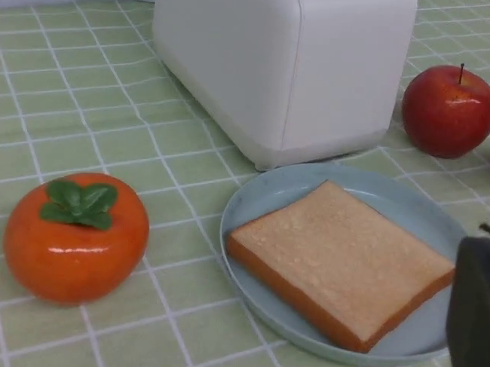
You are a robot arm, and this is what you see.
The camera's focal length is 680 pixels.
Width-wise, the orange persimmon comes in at 8.8cm.
